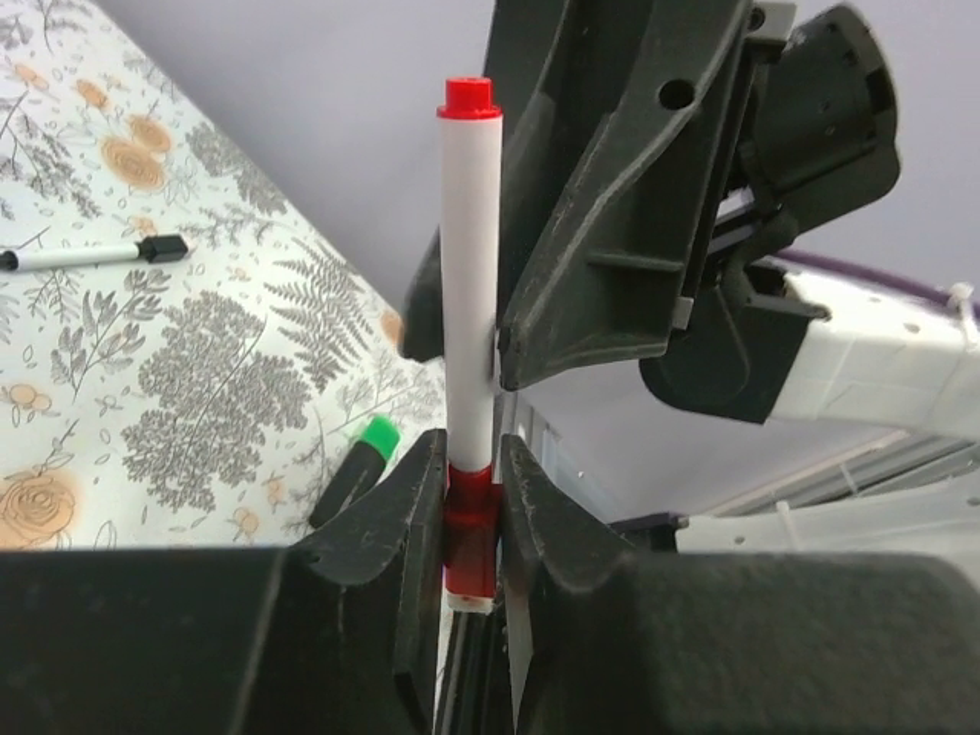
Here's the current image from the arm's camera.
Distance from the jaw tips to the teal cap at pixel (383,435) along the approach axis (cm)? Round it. 15
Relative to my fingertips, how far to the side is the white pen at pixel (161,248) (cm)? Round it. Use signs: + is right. -19
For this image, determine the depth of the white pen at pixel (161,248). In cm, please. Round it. 35
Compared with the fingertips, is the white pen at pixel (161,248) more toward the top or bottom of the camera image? top
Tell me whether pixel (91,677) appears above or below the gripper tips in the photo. below
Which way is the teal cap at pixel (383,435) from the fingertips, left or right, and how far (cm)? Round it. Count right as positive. -7
